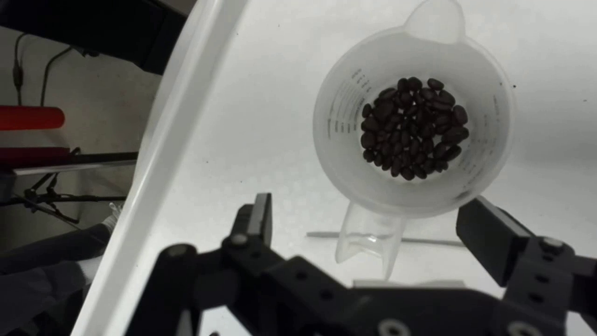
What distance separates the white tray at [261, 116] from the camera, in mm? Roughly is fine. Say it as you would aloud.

Two hundred sixty-six millimetres

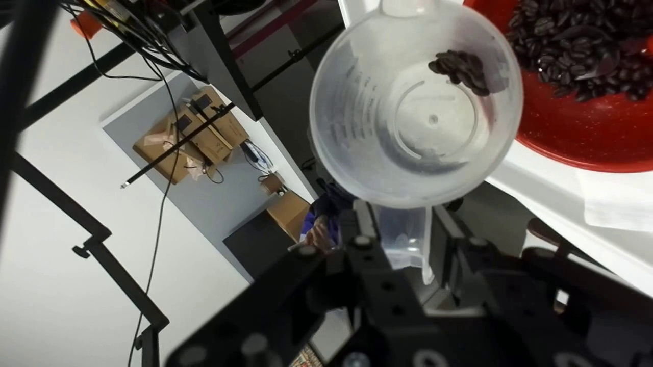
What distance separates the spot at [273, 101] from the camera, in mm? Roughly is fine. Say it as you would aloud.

Two thousand four hundred sixty millimetres

